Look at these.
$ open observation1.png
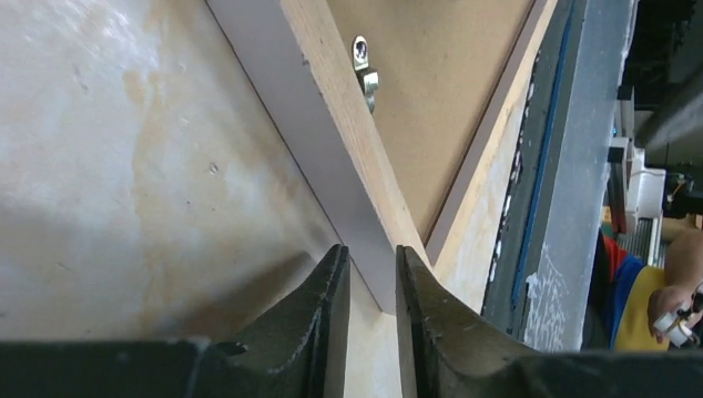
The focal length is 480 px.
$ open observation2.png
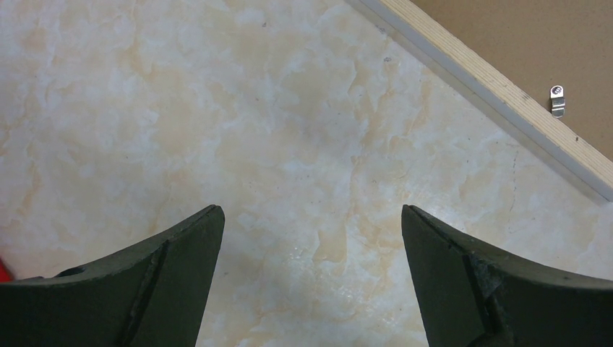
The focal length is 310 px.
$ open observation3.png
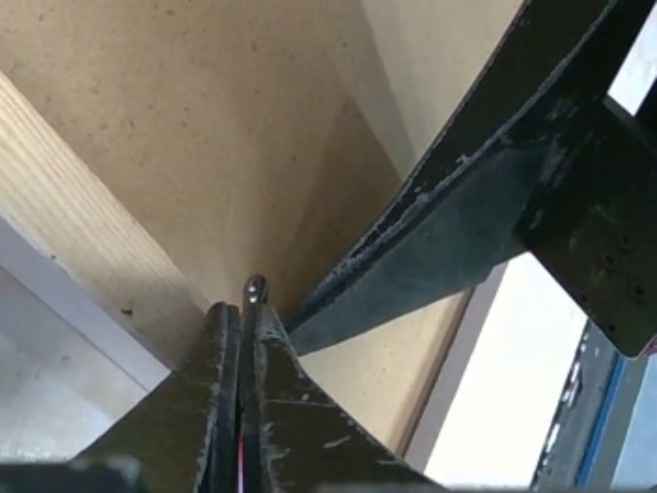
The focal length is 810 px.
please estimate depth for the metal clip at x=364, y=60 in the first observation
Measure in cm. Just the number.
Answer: 16
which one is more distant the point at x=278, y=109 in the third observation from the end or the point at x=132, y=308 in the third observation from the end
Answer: point at x=278, y=109 in the third observation from the end
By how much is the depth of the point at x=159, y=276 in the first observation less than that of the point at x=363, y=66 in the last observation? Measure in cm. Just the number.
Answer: 9
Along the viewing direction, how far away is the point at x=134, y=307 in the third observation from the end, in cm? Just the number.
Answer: 10
